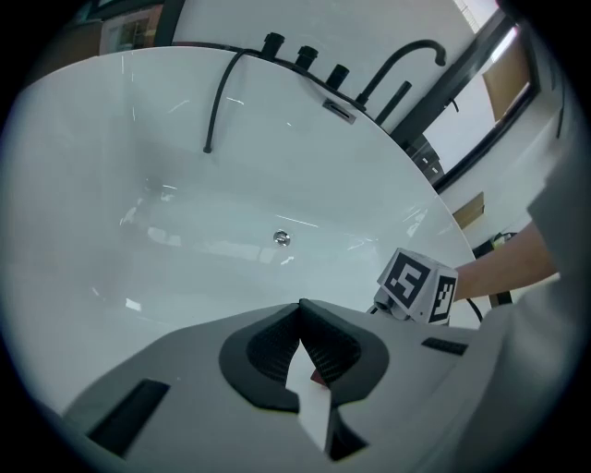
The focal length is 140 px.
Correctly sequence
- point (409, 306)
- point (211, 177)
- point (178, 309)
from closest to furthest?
point (409, 306), point (178, 309), point (211, 177)

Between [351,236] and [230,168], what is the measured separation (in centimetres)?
60.6

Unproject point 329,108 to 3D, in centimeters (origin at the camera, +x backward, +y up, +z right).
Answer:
(-30.3, 34.4, 8.5)

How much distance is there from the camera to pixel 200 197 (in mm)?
409

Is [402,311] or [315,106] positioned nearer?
[402,311]

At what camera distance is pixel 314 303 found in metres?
0.097

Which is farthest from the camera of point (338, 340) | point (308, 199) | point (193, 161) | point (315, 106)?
point (308, 199)

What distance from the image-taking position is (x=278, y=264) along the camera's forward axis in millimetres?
447

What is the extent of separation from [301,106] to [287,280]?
51.0 cm

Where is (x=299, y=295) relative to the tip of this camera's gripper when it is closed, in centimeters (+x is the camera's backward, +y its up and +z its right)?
(-32.1, -14.8, -0.3)

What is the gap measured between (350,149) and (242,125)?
0.331 meters

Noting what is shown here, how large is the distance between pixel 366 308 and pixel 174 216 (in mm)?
794

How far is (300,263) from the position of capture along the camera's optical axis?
48.7 centimetres

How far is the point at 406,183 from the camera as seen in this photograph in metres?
0.510

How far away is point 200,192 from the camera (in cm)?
40.7

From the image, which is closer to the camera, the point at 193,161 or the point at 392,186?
the point at 193,161

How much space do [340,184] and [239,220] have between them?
0.379 m

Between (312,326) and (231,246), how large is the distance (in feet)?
1.258

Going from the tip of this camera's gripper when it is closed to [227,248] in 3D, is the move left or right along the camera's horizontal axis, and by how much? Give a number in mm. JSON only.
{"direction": "left", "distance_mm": 221}

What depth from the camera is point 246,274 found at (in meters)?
0.385

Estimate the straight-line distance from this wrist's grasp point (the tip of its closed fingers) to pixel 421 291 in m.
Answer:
0.126

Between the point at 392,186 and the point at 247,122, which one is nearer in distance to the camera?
the point at 247,122

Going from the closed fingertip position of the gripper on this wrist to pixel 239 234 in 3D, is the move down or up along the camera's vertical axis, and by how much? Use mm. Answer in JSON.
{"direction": "up", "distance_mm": 50}

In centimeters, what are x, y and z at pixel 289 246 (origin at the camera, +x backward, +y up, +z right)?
(-49.9, -4.7, -3.2)

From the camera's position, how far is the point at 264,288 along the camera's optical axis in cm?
39.2

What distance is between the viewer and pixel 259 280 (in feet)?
1.303

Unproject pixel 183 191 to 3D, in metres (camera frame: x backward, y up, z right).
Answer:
(-0.380, 0.140, -0.385)
